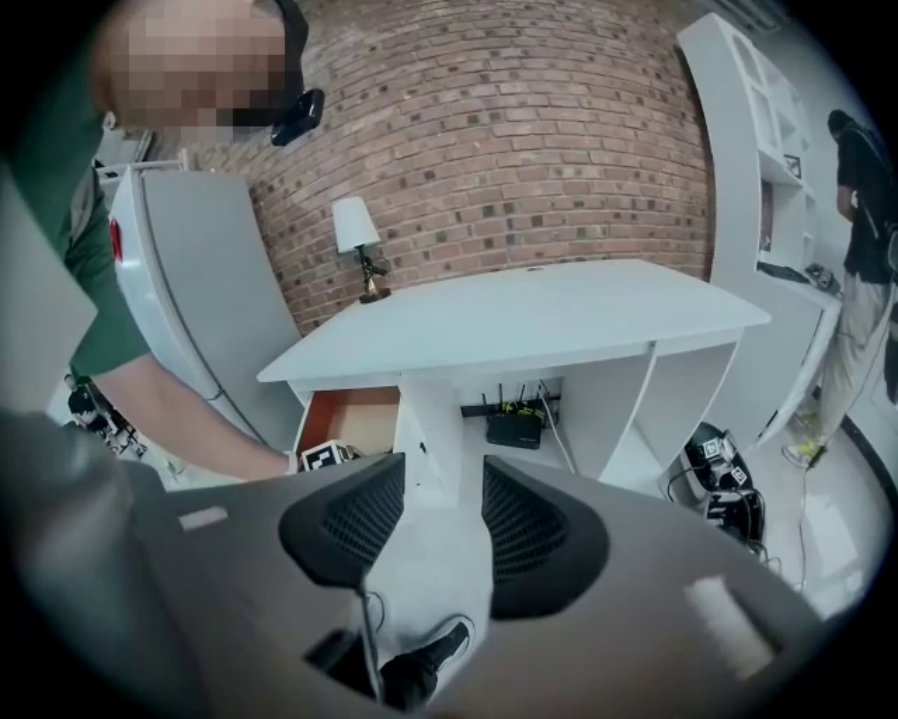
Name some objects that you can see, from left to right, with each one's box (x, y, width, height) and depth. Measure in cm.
- white shelf cabinet: [260, 260, 509, 244]; 25.3 cm
- white table lamp: [333, 197, 57, 106]; 62.9 cm
- black power strip: [460, 395, 101, 23]; 102.7 cm

